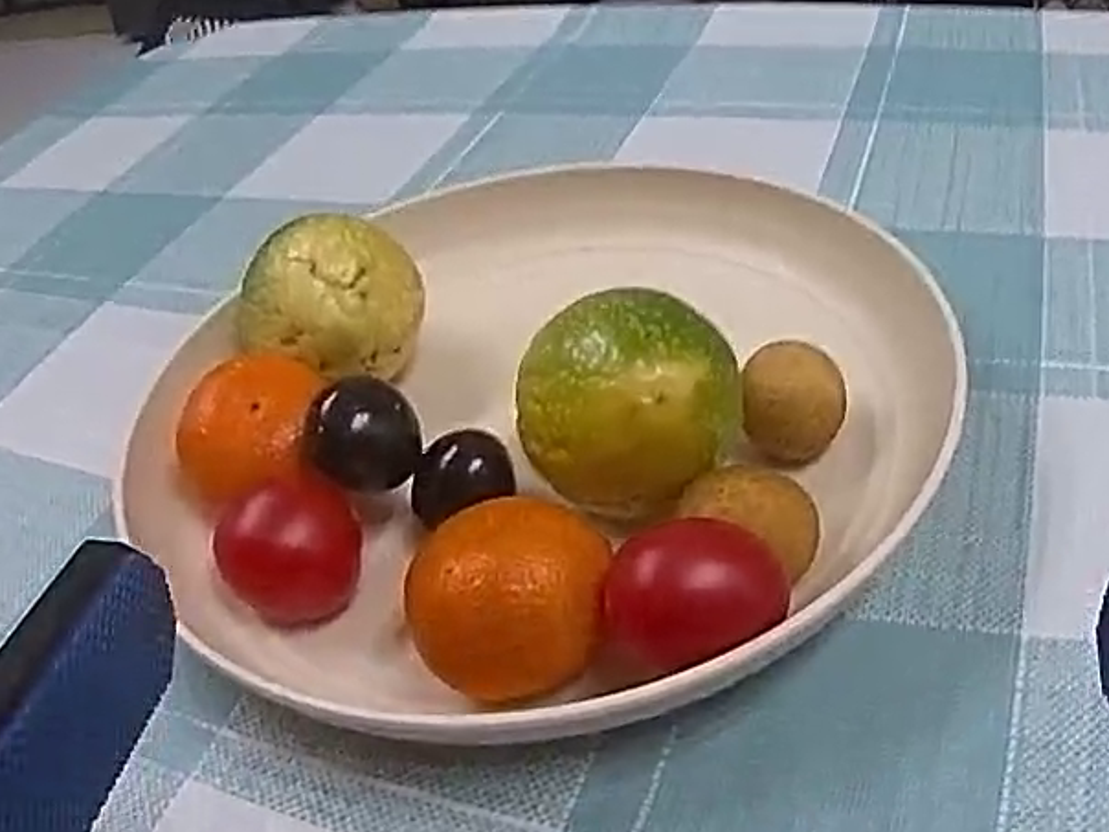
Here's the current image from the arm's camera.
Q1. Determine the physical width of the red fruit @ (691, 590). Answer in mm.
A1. 34 millimeters

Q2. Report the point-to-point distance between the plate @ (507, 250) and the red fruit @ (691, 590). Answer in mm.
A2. 174 millimeters

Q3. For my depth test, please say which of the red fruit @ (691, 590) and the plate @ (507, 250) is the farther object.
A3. The plate

